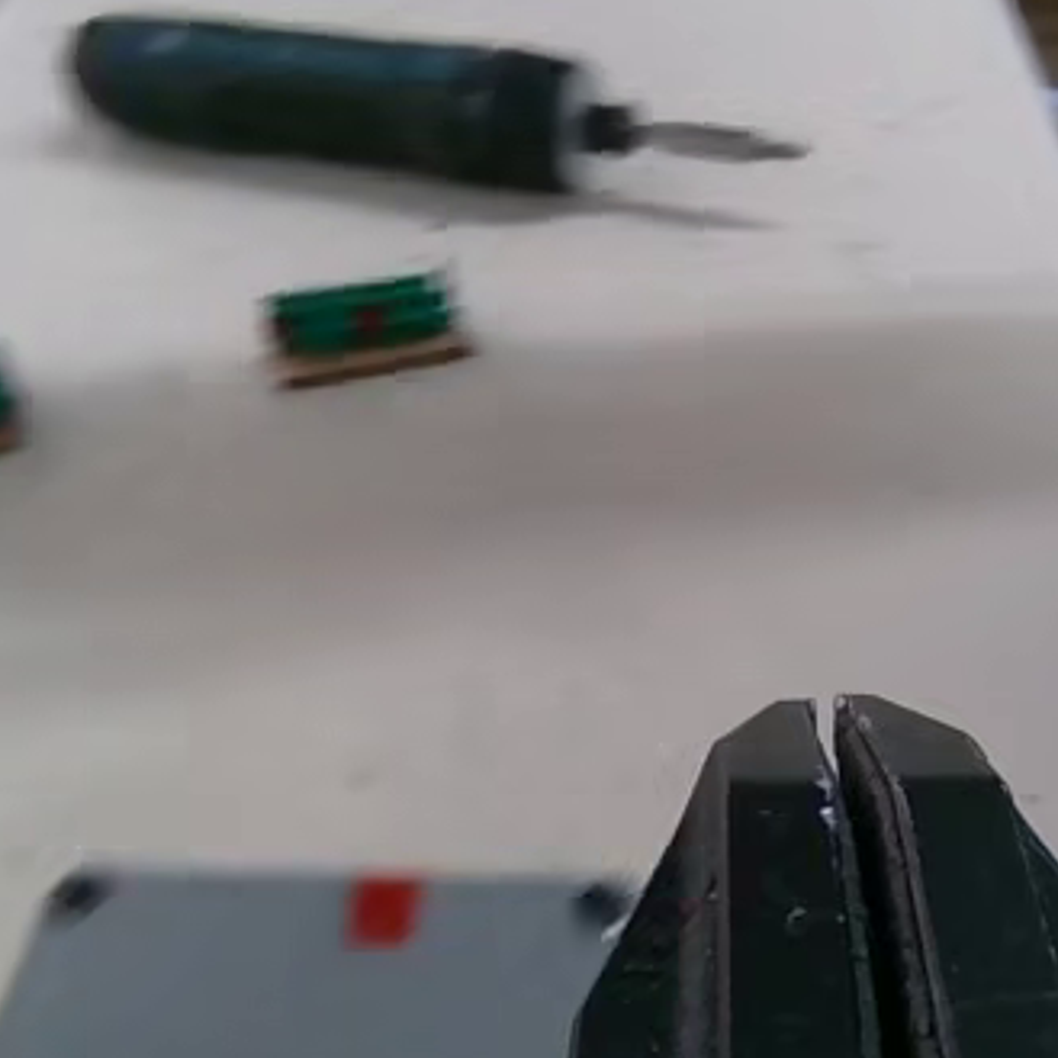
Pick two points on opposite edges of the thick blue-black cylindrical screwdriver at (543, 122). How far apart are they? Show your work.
True size ≈ 22.4 cm
Opposite edges: (73, 62), (800, 155)
Apparent size = √((800 - 73)² + (155 - 62)²) = 733 px
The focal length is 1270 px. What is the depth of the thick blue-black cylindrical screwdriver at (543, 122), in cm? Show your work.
Depth = focal length × true size / apparent size = 1270 × 22.4 / 733 = 38.8 cm
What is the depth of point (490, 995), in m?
0.151
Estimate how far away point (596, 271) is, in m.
0.353
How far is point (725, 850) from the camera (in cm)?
7.2
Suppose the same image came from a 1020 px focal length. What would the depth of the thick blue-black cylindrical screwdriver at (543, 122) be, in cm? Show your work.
Depth = focal length × true size / apparent size = 1020 × 22.4 / 733 = 31.2 cm
